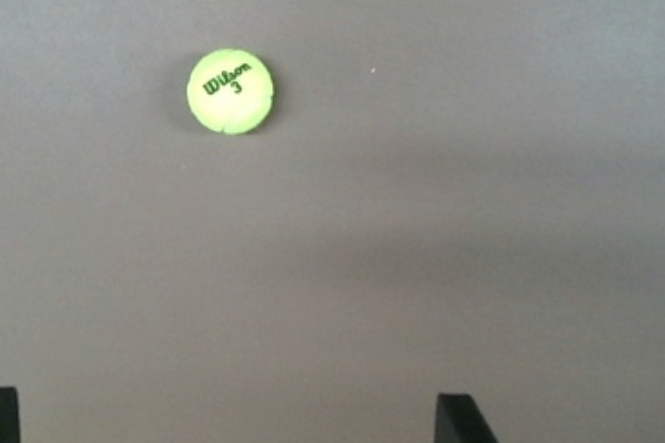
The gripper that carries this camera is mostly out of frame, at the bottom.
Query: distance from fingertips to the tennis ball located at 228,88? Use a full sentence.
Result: The distance separating the tennis ball located at 228,88 from the fingertips is 40.1 centimeters.
